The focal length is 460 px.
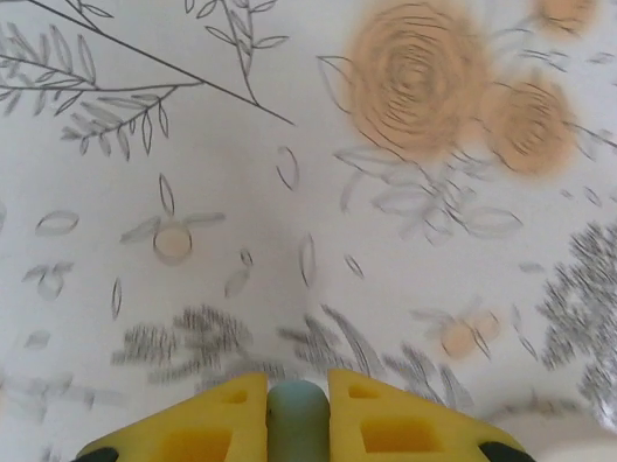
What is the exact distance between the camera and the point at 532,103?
0.138 metres

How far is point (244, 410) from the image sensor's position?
74 millimetres

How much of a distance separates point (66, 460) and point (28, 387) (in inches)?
0.82

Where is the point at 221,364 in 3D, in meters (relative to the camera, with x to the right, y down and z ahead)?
(-0.022, 0.034, 0.117)

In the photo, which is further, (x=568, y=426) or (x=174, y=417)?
(x=568, y=426)

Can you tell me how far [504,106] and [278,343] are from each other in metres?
0.094

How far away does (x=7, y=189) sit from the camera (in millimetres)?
95

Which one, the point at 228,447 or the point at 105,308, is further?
the point at 105,308

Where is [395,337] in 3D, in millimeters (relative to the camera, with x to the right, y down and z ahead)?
(25, 31, 134)

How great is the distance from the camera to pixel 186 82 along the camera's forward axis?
10.5 centimetres

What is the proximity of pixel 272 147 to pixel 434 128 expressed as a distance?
0.047m

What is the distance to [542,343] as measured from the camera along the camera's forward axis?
0.153 meters

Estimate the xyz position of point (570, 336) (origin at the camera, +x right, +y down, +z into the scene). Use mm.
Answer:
(88, 36, 157)

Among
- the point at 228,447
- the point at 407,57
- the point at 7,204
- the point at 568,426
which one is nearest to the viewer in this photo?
the point at 228,447

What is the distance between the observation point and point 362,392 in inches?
3.25

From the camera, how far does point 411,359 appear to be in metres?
0.137

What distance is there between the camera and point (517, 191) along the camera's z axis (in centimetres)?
14.1

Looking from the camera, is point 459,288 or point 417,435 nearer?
point 417,435

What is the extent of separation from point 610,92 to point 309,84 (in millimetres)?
103

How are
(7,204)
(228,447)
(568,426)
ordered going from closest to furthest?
(228,447) → (7,204) → (568,426)

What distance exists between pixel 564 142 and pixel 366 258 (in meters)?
0.076

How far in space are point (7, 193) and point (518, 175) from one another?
13.7 centimetres

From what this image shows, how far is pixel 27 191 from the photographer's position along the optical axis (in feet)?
0.318
